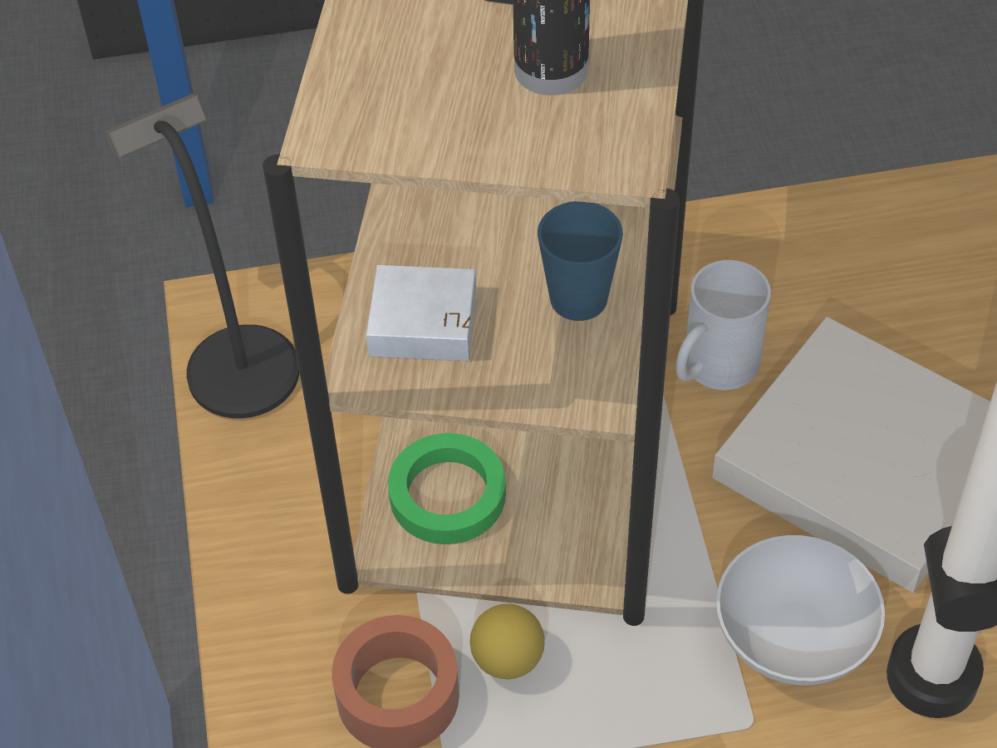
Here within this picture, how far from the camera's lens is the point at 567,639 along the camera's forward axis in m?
1.665

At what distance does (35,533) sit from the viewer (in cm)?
177.4

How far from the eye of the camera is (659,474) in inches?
69.79

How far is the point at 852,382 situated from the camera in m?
1.785

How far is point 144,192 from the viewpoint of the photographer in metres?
3.305

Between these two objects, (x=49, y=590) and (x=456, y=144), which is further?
(x=49, y=590)

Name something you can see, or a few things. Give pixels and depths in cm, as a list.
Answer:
- bowl [800,609]: 167.4 cm
- ball [507,641]: 159.5 cm

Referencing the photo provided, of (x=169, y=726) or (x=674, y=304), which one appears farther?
(x=169, y=726)

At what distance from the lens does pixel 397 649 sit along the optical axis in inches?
64.77

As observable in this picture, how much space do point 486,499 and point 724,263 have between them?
0.333 metres

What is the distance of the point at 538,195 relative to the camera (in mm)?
1245

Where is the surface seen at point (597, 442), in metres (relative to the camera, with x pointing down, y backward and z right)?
(0.067, -1.784, 0.097)

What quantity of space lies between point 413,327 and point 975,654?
58.0 cm

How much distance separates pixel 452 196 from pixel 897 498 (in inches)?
19.78

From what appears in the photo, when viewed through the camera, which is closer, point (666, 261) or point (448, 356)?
point (666, 261)

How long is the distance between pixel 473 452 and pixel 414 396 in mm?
282

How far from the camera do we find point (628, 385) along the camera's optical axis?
58.30 inches

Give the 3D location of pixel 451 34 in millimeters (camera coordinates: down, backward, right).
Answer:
(-247, -1332, -34)
